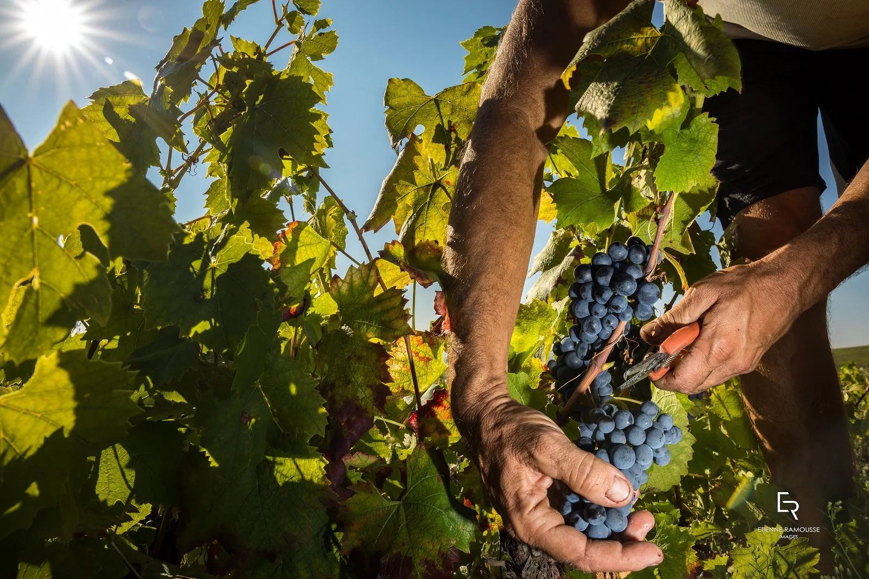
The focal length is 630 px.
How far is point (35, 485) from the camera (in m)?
0.402
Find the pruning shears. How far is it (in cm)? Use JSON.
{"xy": [662, 357], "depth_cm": 60.5}
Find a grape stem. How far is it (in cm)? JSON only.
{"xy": [379, 278], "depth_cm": 62.9}
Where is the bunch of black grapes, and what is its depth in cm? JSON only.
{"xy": [604, 312], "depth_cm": 62.3}
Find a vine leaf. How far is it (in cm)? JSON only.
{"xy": [408, 522], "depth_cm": 57.5}
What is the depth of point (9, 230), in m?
0.350
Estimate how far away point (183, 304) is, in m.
0.502
